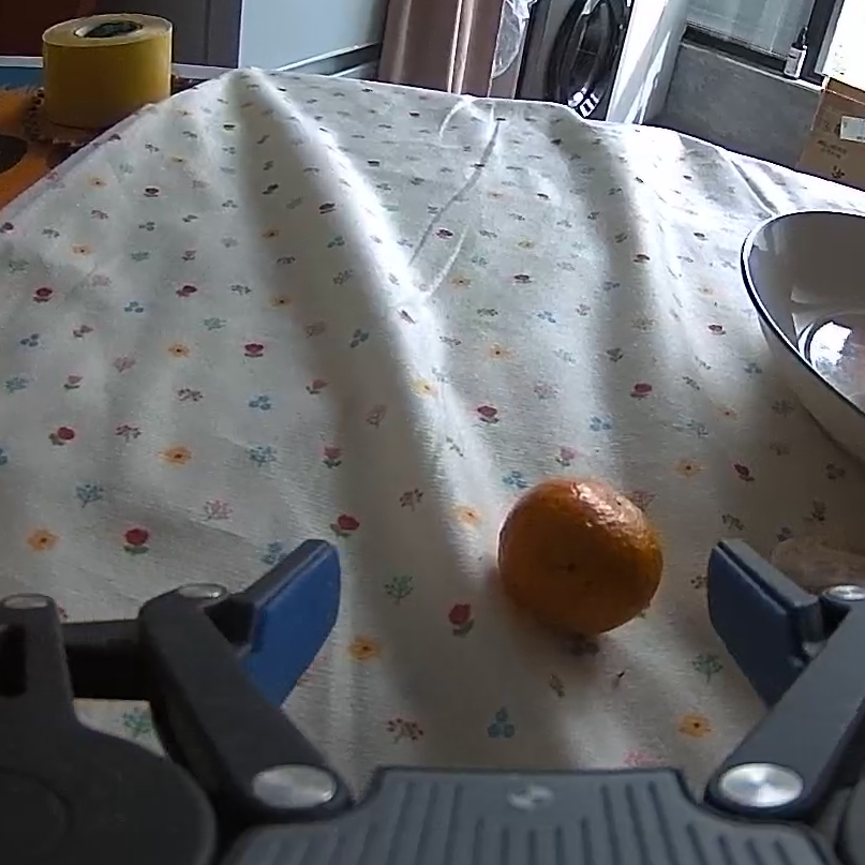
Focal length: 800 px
In the image, going from the whole mandarin orange at (x=581, y=555) to the floral cloth at (x=283, y=313), is the direction up or down? Answer: up
Does moving the whole mandarin orange at (x=581, y=555) to where the floral cloth at (x=283, y=313) is mean moving it farther from the camera or closer to the camera? Answer: farther
If the floral cloth at (x=283, y=313) marks the destination, how far should the white bowl at (x=825, y=274) travel left/right, up/down and forward/back as the camera sees it? Answer: 22.2 centimetres left / 2.2 centimetres down / 6.5 centimetres back
